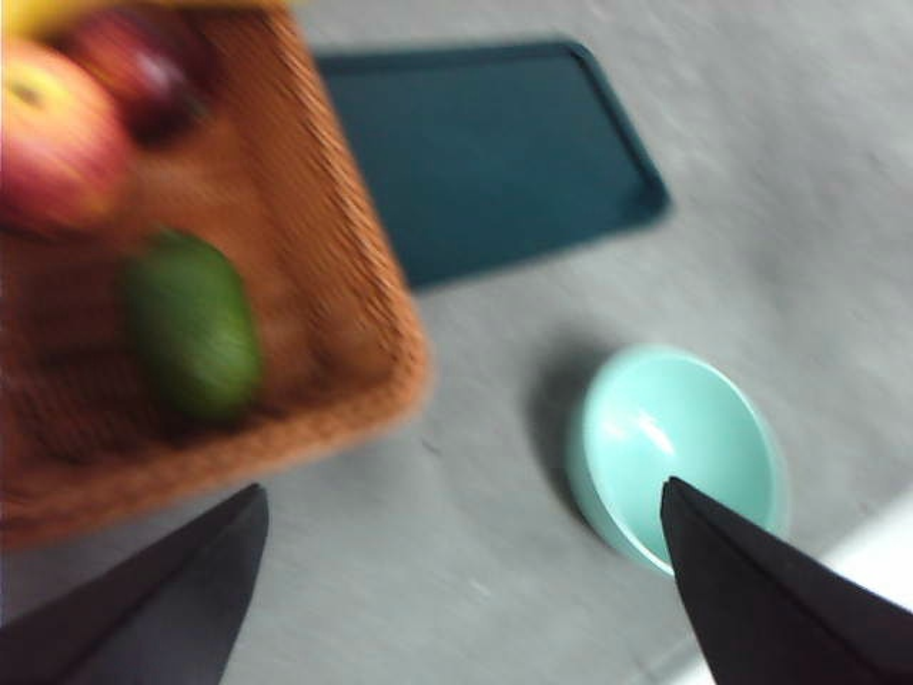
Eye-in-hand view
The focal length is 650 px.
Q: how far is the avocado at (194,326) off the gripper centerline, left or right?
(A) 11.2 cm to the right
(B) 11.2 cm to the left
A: (B) 11.2 cm to the left
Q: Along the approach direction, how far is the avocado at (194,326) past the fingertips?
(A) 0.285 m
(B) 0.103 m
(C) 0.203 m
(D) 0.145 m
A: (D) 0.145 m
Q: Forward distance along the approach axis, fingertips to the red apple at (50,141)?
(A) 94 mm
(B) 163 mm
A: (B) 163 mm
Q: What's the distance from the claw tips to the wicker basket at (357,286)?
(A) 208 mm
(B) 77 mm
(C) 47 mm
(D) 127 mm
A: (A) 208 mm
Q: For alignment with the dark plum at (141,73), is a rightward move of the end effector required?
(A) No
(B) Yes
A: (A) No
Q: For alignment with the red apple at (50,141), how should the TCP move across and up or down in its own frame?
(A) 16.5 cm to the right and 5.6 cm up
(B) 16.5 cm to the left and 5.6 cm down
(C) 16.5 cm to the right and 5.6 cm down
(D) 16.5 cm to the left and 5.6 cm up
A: (D) 16.5 cm to the left and 5.6 cm up
